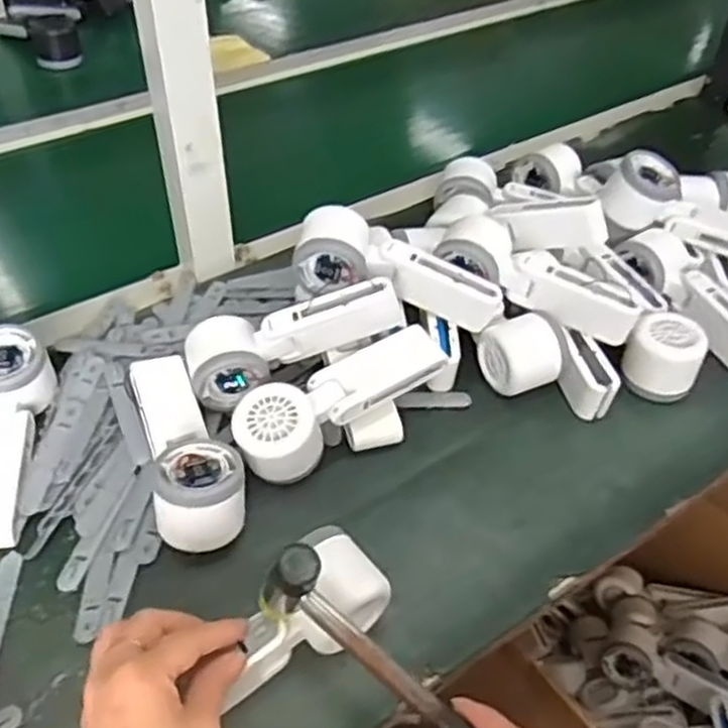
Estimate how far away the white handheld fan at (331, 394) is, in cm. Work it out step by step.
Edge pixels: (246, 462), (420, 326)
Real size ~ 16.5 cm
Size in the image = sqrt((420 - 246)**2 + (462 - 326)**2) = 221 px
Focal length ~ 780 px
Depth = focal length * real size / size in the image = 780 * 16.5 / 221 = 58.2 cm
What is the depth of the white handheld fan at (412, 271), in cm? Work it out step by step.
Edge pixels: (295, 247), (502, 293)
Real size ~ 17.1 cm
Size in the image = sqrt((502 - 295)**2 + (293 - 247)**2) = 212 px
Depth = focal length * real size / size in the image = 780 * 17.1 / 212 = 62.9 cm
